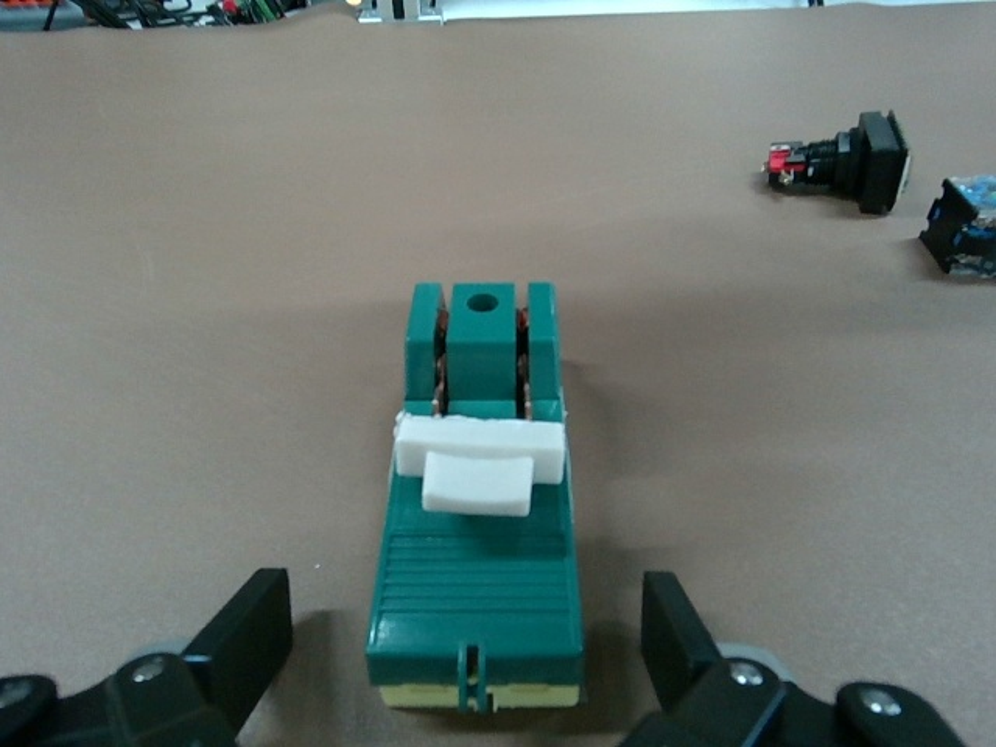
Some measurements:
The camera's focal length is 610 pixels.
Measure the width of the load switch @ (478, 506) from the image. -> about 4.3 centimeters
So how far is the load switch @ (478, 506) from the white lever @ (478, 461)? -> about 1.1 centimeters
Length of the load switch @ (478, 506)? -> about 10.9 centimeters
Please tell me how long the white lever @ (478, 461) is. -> about 3.7 centimeters
